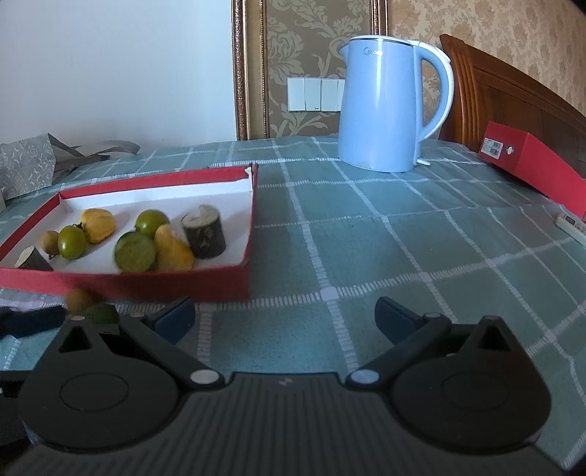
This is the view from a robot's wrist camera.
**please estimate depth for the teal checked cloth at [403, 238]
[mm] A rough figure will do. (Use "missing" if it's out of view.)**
Approximately 263 millimeters.

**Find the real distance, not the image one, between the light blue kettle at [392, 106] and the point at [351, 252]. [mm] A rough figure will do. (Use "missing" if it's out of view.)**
roughly 287 millimeters

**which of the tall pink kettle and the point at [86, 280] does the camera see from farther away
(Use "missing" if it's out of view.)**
missing

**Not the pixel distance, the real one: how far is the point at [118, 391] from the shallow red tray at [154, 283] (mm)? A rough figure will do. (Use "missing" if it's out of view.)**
Approximately 140 millimeters.

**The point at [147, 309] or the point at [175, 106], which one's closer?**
The closer one is the point at [147, 309].

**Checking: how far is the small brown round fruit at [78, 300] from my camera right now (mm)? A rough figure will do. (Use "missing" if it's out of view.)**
160 millimeters from the camera.

